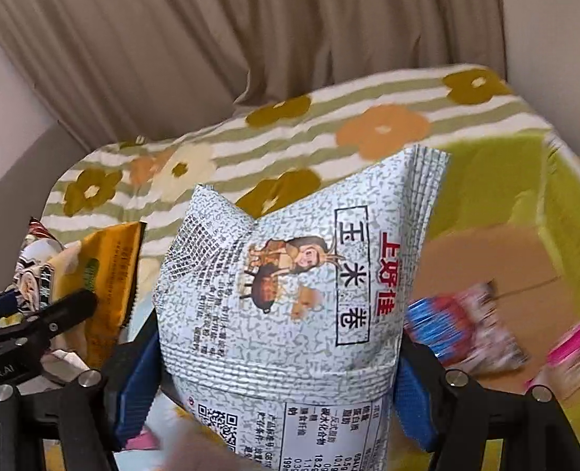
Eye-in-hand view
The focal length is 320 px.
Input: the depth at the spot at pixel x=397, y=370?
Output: around 85 millimetres
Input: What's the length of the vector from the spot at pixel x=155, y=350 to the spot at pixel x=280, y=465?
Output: around 52 millimetres
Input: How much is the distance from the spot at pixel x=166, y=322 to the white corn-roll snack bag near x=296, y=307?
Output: around 44 millimetres
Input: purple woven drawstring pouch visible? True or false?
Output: false
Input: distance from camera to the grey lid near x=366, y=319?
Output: can't see any grey lid
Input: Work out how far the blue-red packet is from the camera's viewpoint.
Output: around 249 millimetres
